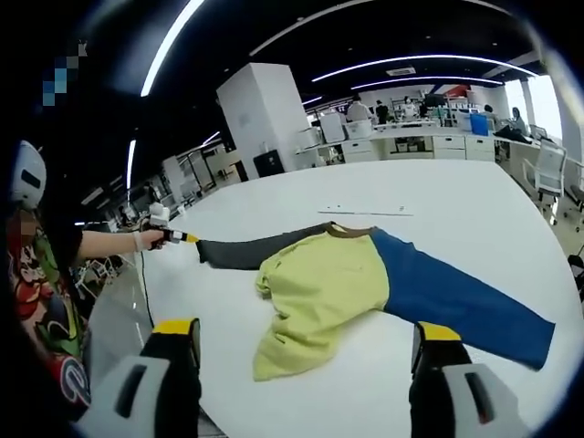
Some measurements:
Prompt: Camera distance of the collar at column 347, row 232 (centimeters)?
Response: Roughly 44.0 centimeters.

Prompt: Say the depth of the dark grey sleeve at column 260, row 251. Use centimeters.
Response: I'd say 50.5 centimeters.

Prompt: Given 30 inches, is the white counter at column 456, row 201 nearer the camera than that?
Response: Yes

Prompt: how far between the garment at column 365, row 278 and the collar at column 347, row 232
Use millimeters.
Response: Looks like 162 millimeters.

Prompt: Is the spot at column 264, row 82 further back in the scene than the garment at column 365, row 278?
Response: Yes

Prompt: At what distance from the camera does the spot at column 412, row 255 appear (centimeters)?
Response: Estimated at 31.2 centimeters.

